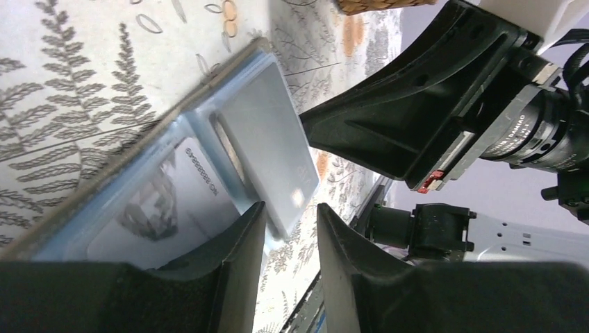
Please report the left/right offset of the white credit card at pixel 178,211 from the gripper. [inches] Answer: 1.5 inches left
